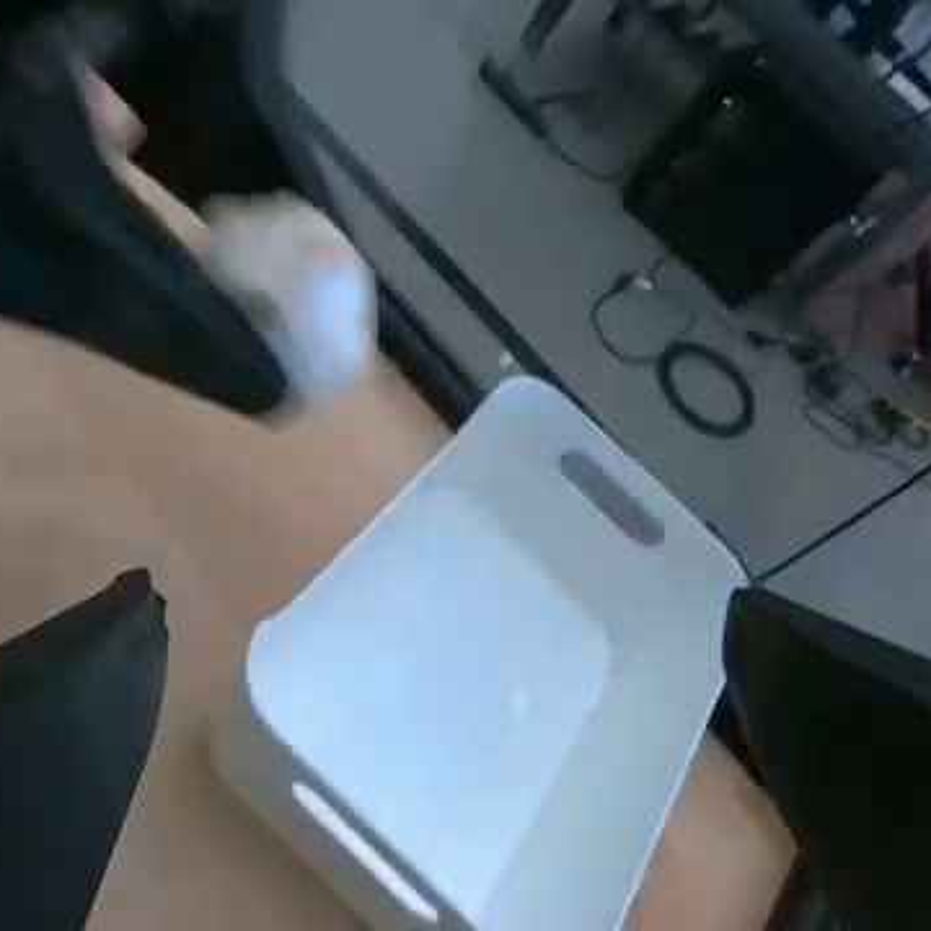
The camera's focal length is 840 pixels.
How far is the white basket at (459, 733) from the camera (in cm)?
32.8
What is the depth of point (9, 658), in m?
0.08
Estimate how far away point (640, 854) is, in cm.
26.1
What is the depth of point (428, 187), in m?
1.98
